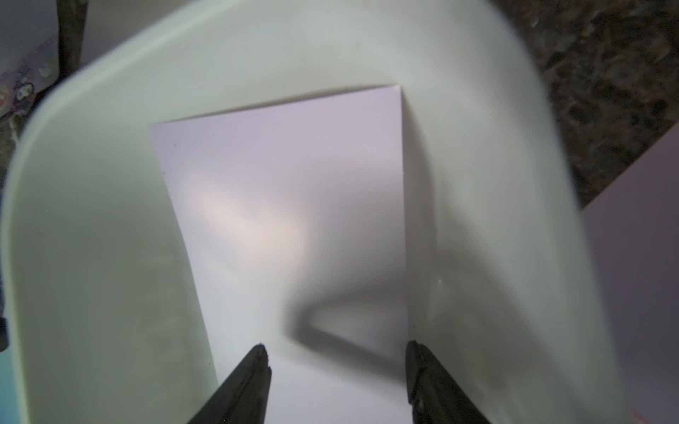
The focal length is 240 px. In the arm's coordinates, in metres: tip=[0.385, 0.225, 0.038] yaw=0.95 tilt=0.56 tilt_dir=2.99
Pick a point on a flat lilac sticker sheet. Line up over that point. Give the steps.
Flat lilac sticker sheet: pixel (278, 183)
Going straight down, the gripper lands at: (345, 338)
Error right in the picture ≈ -0.022 m
Error up in the picture ≈ 0.063 m
Picture right, in the arm's axes = (cos(yaw), sin(yaw)) = (cos(0.95), sin(0.95)) = (0.582, 0.813)
Picture up, in the arm's axes = (-sin(yaw), cos(yaw)) = (-0.813, 0.582)
Move = error right * picture right + error up * picture up = -0.022 * (0.582, 0.813) + 0.063 * (-0.813, 0.582) = (-0.064, 0.019) m
New position = tip + move = (0.385, 0.225) + (-0.064, 0.019) = (0.321, 0.244) m
Distance to move = sqrt((-0.064)^2 + 0.019^2) = 0.067 m
Lined up already (within 0.02 m)? 0.067 >= 0.02, so no
